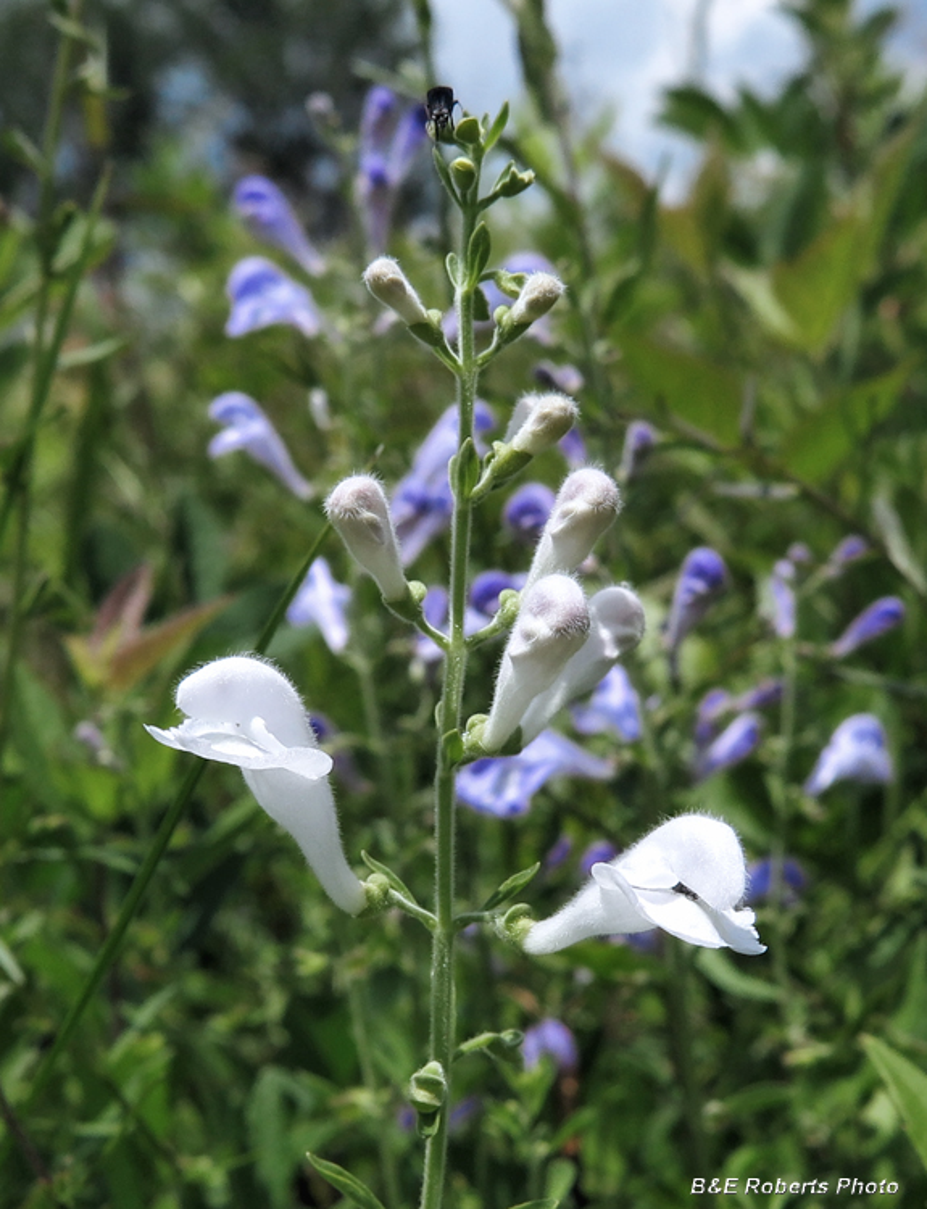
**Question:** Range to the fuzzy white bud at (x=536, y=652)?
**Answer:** 12.6 centimetres

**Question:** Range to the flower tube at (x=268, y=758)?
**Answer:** 12.2 centimetres

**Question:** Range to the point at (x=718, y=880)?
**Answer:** 12.2 centimetres

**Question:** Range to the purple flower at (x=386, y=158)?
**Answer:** 20.7 centimetres

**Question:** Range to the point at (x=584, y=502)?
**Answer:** 13.1 centimetres

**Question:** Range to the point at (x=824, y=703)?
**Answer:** 21.0 centimetres

